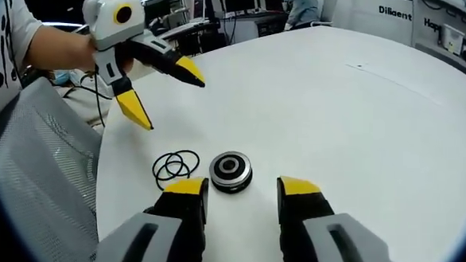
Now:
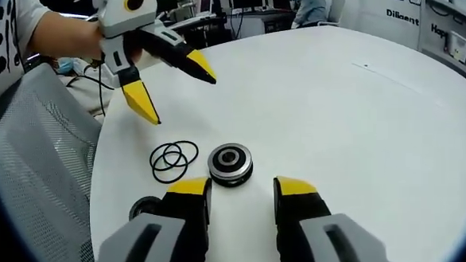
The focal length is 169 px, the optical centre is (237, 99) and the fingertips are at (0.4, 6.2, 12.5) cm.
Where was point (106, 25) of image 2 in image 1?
[97, 39]
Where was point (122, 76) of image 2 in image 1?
[115, 87]
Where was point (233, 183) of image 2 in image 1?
[234, 189]
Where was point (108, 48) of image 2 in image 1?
[101, 61]
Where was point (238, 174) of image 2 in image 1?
[239, 180]
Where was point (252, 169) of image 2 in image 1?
[252, 175]
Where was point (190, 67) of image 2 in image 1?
[180, 73]
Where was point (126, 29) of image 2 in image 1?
[116, 41]
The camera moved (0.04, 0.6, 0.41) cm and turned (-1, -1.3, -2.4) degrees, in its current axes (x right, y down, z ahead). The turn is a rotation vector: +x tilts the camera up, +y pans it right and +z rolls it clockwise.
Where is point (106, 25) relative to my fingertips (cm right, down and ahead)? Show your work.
In image 1: (97, 39)
Lens distortion: too large to triangulate
Depth ≈ 13.7 cm
Right of the camera ≈ -15.3 cm
Down from the camera ≈ -8.5 cm
Offset = (right, down, depth) - fingertips = (-15.3, -8.5, 13.7) - (0.4, 6.2, 12.5) = (-15.7, -14.7, 1.2) cm
Would the fingertips close on that exact spot? no
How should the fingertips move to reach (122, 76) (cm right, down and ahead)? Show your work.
In image 1: (115, 87)
Lens distortion: too large to triangulate
Depth ≈ 14.1 cm
Right of the camera ≈ -11.8 cm
Down from the camera ≈ -2.3 cm
Offset = (right, down, depth) - fingertips = (-11.8, -2.3, 14.1) - (0.4, 6.2, 12.5) = (-12.2, -8.5, 1.6) cm
Would the fingertips close on that exact spot? no
